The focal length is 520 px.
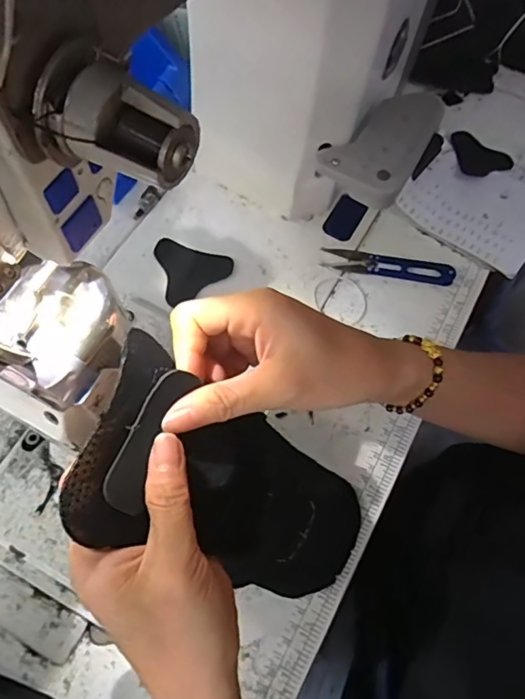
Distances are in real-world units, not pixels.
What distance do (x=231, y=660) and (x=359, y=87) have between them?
358 mm

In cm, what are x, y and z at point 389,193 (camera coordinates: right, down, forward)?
(9.7, -11.8, 38.4)

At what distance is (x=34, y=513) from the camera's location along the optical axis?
14.61 inches

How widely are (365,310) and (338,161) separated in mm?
126

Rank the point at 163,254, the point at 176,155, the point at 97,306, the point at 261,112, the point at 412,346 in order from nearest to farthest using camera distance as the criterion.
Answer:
the point at 176,155
the point at 97,306
the point at 412,346
the point at 261,112
the point at 163,254

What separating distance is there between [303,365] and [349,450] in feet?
0.552

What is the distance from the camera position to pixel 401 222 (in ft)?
1.560

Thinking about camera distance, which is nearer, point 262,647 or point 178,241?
point 262,647

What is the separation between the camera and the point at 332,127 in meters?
0.394

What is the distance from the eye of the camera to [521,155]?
493mm

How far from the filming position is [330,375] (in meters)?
0.253

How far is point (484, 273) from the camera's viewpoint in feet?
1.456

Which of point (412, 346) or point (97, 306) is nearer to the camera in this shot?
point (97, 306)

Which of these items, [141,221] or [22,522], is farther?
[141,221]

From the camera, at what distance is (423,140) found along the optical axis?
40.2 centimetres

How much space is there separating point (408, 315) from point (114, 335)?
0.273 metres

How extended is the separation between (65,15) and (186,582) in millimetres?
198

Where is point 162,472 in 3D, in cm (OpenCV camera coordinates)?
(-4.5, 5.6, 23.8)

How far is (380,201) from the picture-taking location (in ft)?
1.278

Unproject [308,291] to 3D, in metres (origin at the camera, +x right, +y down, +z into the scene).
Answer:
(0.041, -0.051, 0.449)

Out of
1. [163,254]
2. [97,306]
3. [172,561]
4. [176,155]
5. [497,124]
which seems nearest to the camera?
[176,155]

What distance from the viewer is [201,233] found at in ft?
1.531

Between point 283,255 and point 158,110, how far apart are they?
1.151 ft
